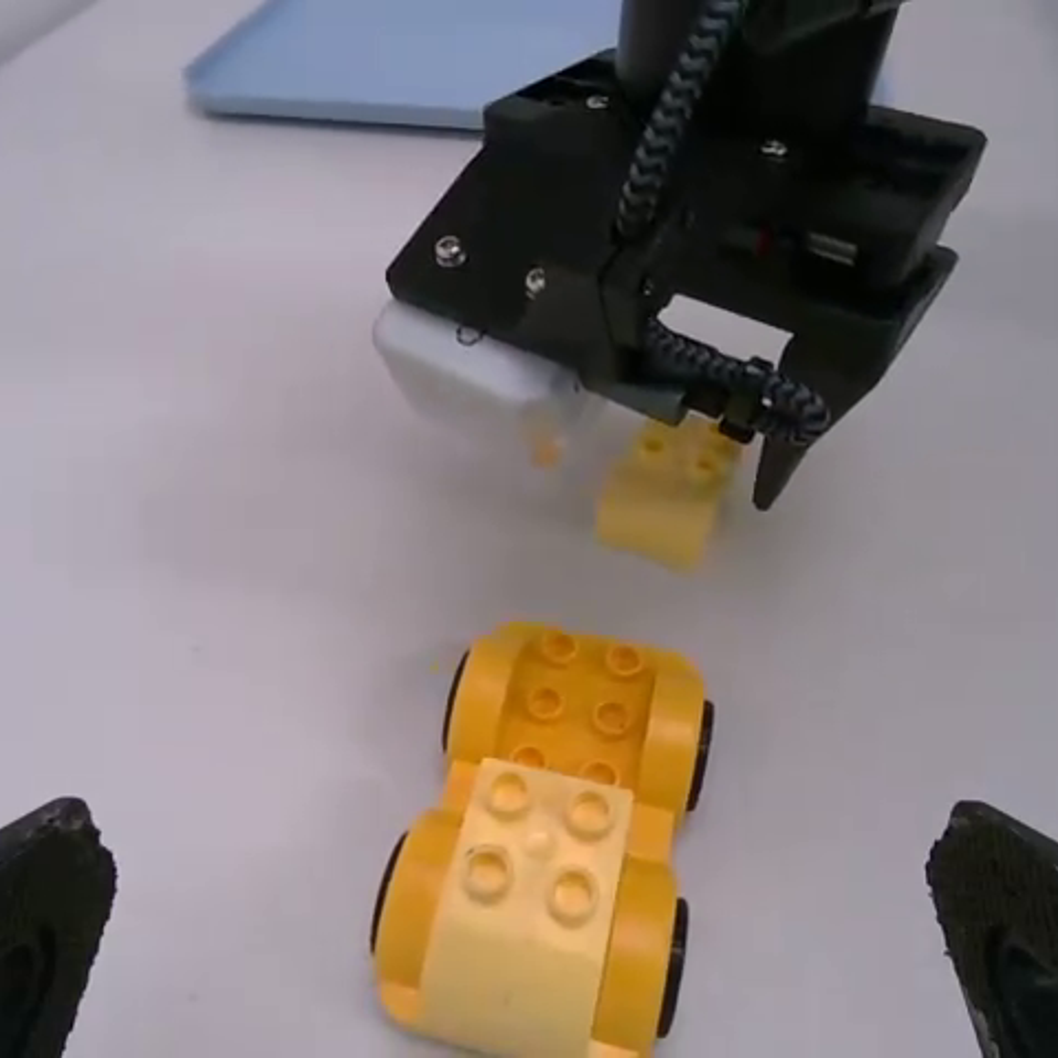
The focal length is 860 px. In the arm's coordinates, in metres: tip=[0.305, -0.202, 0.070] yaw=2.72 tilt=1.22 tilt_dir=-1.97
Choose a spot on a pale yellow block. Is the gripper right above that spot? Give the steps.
Pale yellow block: at (519, 951)
Going straight down, the gripper lands at: (545, 1031)
Gap right in the picture ≈ -0.004 m
Gap up in the picture ≈ 0.011 m
Picture right, in the arm's axes = (cos(yaw), sin(yaw)) = (cos(2.72), sin(2.72)) = (-0.912, 0.409)
Picture up, in the arm's axes = (-sin(yaw), cos(yaw)) = (-0.409, -0.912)
Move = gap right × picture right + gap up × picture up = -0.004 × (-0.912, 0.409) + 0.011 × (-0.409, -0.912) = (-0.001, -0.012) m
New position = tip + move = (0.305, -0.202) + (-0.001, -0.012) = (0.304, -0.214) m
Length of the move = √((-0.001)² + (-0.012)²) = 0.012 m
Lined up (within 0.02 m)? 0.012 < 0.02, so yes
